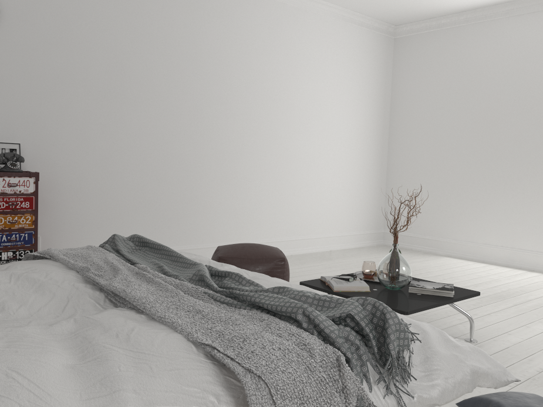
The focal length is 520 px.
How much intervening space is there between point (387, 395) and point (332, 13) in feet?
18.5

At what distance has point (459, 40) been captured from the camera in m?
6.52

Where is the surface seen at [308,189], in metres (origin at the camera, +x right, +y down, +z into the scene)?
(0.45, -0.17, 6.36)

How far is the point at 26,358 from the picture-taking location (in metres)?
1.25

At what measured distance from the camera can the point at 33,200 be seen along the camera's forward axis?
3974mm

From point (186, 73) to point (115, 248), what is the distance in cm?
270

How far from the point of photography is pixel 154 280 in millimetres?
2077

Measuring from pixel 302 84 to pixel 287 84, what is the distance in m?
0.25

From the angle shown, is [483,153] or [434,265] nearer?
[434,265]

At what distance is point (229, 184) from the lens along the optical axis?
5564mm

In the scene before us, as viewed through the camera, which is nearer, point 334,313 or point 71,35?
point 334,313

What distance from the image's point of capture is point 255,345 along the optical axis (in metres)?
1.40

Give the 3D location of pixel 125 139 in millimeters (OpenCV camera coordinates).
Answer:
(-1331, -582, 4735)

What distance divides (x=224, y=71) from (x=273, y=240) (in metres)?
1.98

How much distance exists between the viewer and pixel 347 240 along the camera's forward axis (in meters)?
6.93

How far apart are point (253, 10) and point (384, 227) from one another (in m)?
3.54

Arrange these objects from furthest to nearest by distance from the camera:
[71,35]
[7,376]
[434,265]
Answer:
[434,265] → [71,35] → [7,376]

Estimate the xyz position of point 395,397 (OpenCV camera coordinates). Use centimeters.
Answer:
(37, 58, 155)

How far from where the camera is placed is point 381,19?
22.4 ft

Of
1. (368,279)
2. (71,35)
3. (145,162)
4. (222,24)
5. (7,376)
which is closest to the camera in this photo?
(7,376)

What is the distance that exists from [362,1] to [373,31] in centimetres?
87

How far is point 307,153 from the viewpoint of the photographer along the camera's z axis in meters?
6.31

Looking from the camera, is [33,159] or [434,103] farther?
[434,103]
